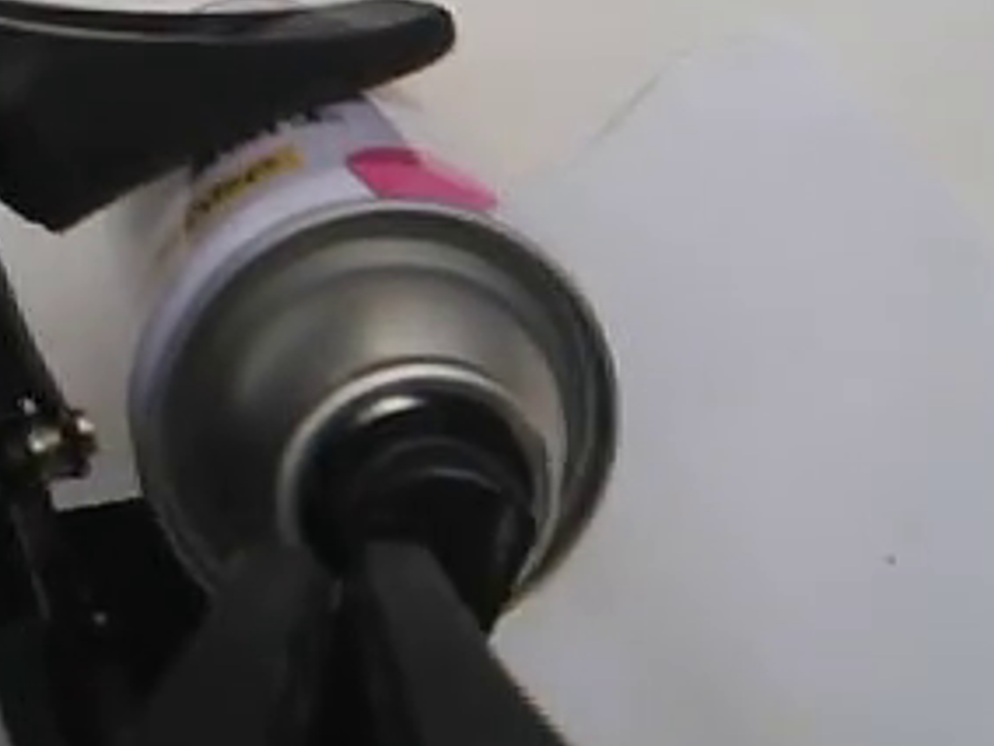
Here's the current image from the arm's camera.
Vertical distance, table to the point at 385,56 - 4.9 inches
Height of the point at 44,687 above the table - 4.2 inches
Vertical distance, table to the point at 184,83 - 5.9 inches
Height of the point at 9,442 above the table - 5.5 inches
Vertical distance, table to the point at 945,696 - 0.0 inches
